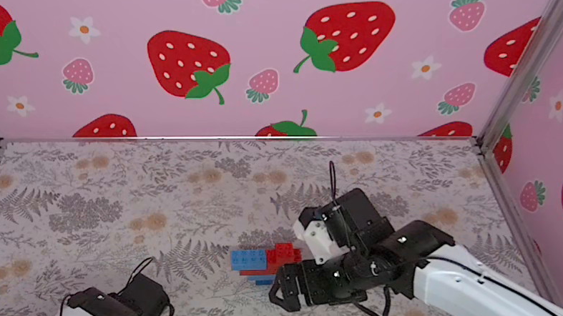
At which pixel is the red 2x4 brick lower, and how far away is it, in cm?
(285, 254), 92.4 cm
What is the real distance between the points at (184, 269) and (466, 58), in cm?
73.7
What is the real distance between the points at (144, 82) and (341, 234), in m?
0.64
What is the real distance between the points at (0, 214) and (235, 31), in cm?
62.0
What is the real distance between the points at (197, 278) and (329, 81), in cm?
52.1
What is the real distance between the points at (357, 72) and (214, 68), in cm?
30.9
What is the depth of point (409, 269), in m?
0.58
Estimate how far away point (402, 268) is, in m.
0.58
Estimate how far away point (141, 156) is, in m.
1.21
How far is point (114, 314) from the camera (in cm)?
62.3
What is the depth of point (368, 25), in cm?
103.4
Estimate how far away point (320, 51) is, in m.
1.09
